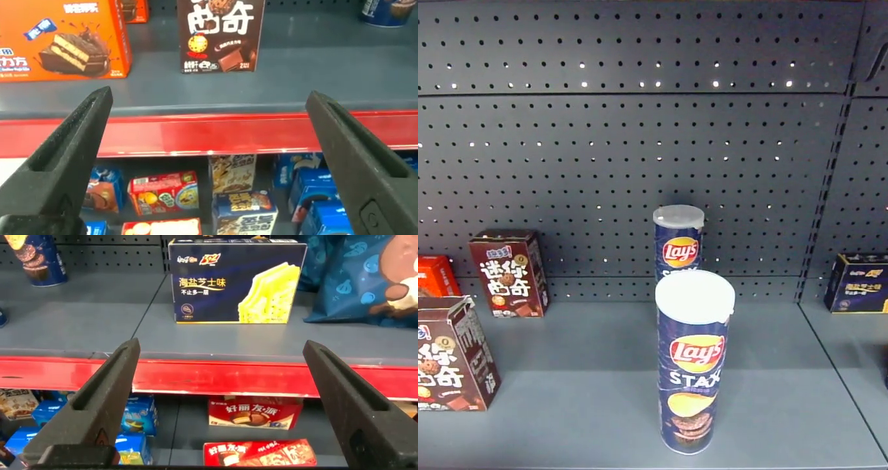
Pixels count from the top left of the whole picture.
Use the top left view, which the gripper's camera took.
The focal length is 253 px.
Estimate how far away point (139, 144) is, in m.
0.257
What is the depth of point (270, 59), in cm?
33.4
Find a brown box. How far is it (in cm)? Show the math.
Location: (222, 20)
Edge pixels: (178, 22), (261, 22)
Span in the image = 261 - 178 = 83 px
Real span ≈ 8.8 cm
Depth = focal length · real span / span in the image = 253 · 8.8 / 83 = 26.8 cm
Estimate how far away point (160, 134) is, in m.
0.253
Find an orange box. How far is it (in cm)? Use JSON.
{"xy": [50, 35], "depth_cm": 27.0}
